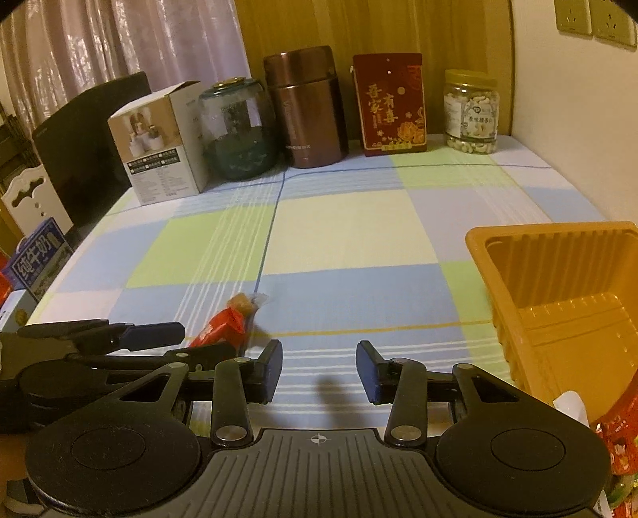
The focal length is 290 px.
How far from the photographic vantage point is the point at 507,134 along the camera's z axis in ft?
1.588

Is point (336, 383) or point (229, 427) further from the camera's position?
point (336, 383)

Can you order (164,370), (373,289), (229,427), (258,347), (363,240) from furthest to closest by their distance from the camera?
1. (363,240)
2. (373,289)
3. (258,347)
4. (164,370)
5. (229,427)

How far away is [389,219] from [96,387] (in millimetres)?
307

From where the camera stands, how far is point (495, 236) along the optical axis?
0.575 ft

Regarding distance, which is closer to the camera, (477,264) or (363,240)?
(477,264)

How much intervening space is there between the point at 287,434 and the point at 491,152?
0.536m

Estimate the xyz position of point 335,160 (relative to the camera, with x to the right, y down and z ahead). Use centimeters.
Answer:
(2.9, -18.7, 45.7)

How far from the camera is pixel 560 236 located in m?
0.168

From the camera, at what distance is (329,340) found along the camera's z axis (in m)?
0.222

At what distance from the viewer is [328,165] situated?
1.496 ft

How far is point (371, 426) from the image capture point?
0.547ft

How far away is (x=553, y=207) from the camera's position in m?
0.295

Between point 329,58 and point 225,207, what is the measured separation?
27.5cm

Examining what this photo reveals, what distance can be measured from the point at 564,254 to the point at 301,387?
227mm

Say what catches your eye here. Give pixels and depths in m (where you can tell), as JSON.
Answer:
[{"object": "packet", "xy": [221, 328], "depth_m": 0.211}, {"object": "orange plastic tray", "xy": [558, 303], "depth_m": 0.194}, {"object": "milk carton", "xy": [37, 255]}, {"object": "candy", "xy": [243, 303], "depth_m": 0.252}]

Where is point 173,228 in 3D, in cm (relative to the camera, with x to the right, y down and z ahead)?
(-20.9, -6.9, 39.4)

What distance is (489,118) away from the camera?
1.231 ft
